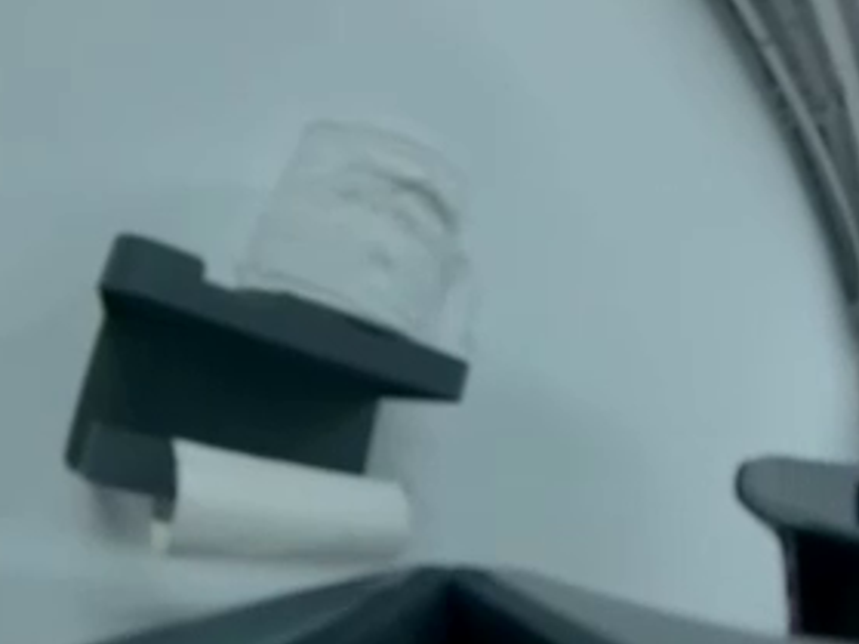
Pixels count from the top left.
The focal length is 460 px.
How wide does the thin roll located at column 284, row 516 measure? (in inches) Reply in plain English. Around 1.4 inches, I'd say.
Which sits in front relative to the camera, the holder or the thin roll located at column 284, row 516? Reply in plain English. The thin roll, I think.
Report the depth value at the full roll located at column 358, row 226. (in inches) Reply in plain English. Around 7.6 inches.
